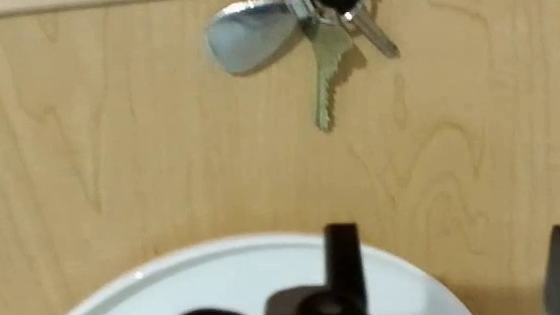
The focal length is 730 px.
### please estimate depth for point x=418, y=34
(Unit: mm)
approximately 318mm

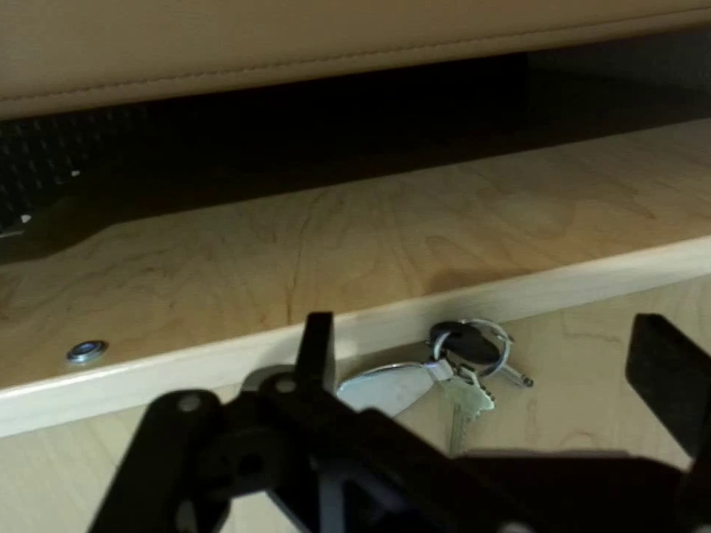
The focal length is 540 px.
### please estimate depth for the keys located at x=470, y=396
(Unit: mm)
approximately 215mm

